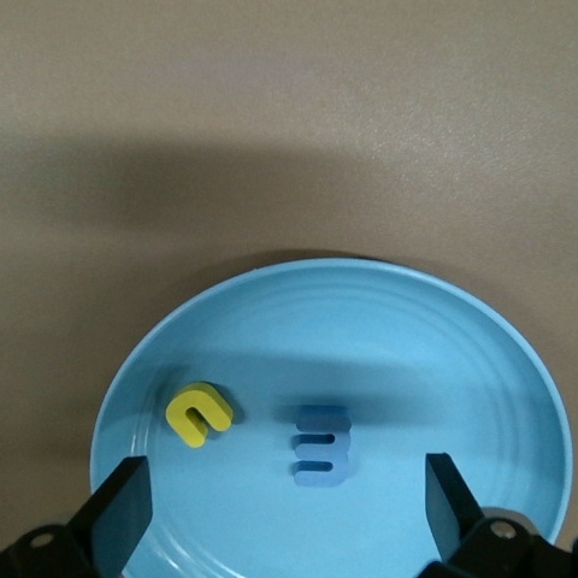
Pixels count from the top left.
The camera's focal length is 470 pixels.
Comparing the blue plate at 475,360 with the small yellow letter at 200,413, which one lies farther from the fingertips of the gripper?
blue plate
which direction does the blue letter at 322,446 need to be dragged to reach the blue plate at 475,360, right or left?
right
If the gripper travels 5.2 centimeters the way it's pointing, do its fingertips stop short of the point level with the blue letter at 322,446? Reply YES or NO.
NO
